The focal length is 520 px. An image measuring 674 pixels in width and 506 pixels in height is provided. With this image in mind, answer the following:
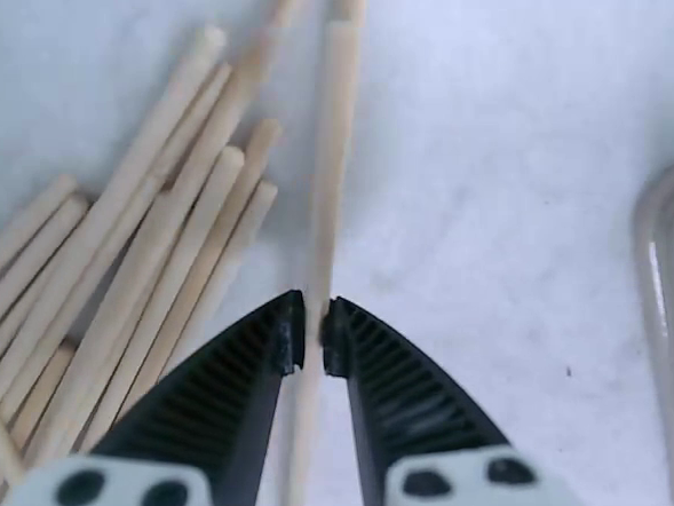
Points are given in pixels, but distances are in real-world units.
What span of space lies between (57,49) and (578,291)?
0.463 ft

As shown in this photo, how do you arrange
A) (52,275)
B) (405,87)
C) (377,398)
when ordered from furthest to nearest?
(52,275), (405,87), (377,398)

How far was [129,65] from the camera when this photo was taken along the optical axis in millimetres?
114

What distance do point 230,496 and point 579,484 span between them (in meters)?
0.144

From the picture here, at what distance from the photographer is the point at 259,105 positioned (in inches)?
4.67

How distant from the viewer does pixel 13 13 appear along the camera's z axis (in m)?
0.109

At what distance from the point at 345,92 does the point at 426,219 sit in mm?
38

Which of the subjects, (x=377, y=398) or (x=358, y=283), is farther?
(x=358, y=283)

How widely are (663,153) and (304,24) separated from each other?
0.089 meters

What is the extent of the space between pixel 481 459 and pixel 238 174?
3.23 inches

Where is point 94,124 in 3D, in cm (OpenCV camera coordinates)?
(-5.7, -3.0, 12.1)

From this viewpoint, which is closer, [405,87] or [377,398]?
[377,398]

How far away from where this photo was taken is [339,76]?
11.5 centimetres

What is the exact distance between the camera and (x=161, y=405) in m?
0.094

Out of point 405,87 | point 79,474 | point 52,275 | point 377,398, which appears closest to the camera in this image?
point 79,474

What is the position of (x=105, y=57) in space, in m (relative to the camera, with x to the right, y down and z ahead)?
(-0.051, -0.043, 0.114)

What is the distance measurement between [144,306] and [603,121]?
12.6 centimetres

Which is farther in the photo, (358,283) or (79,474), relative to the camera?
(358,283)

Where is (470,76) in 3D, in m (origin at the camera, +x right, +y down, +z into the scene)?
(0.030, -0.039, 0.116)

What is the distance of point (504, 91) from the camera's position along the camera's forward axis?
117 mm

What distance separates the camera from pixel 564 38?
112 mm

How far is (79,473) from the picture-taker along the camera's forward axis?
0.249 feet

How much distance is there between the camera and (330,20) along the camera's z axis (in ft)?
0.361
